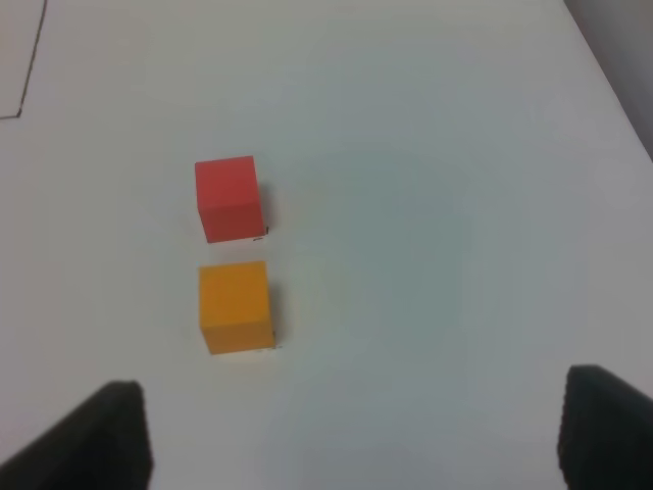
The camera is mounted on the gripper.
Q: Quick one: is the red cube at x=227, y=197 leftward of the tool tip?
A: Yes.
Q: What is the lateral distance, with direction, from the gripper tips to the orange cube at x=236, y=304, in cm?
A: 5.5 centimeters left.
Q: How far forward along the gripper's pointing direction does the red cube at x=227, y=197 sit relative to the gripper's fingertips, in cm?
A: Approx. 28.1 centimeters.
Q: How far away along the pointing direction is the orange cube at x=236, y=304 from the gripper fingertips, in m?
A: Approx. 0.216 meters.
